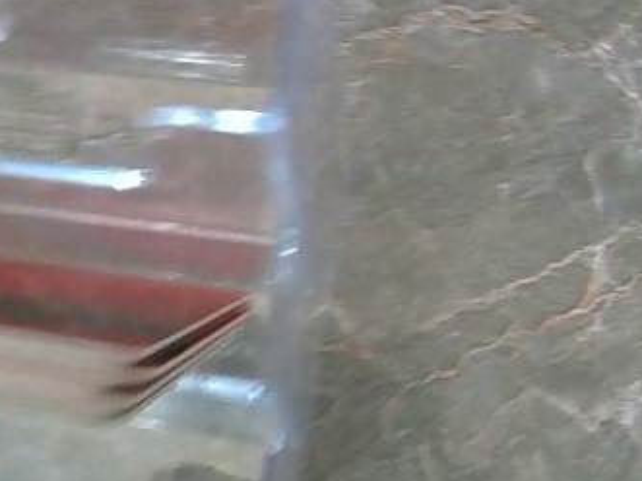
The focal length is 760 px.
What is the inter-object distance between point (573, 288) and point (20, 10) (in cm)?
14.3

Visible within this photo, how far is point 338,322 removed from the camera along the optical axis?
0.16 m

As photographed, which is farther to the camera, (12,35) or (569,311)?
(12,35)

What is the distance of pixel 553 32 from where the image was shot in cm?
17.3

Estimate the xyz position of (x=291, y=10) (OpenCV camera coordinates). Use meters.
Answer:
(-0.007, -0.052, 0.179)

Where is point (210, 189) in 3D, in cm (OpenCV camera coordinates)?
(-2.5, -1.1, 17.1)

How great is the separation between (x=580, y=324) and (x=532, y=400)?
0.061ft

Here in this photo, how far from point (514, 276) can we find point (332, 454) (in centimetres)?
5.3

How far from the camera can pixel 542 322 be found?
0.16 metres

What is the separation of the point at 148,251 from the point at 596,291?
96mm

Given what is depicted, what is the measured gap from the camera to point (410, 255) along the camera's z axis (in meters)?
0.17

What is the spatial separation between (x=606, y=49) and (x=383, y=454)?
0.10 metres

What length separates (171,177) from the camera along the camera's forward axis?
0.564ft

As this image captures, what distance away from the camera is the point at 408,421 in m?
0.16

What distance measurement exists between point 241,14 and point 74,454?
0.11m

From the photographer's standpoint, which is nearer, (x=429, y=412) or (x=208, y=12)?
(x=429, y=412)

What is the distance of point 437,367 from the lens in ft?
0.53

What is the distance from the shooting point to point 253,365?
0.16 metres

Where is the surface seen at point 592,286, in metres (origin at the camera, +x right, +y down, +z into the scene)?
(0.055, 0.010, 0.162)

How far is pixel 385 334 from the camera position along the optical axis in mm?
162
